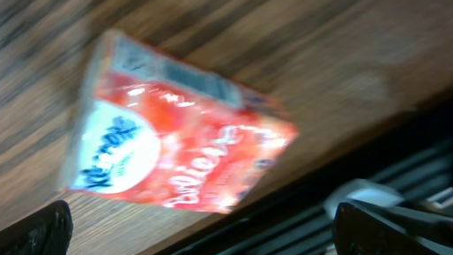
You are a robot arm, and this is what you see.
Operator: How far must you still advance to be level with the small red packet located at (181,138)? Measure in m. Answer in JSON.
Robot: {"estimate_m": 0.008}
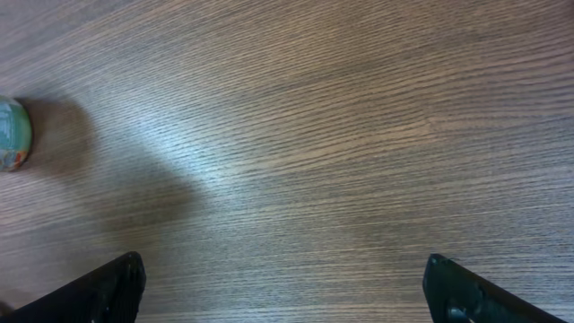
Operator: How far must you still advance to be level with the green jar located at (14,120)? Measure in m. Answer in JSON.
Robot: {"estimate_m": 0.153}
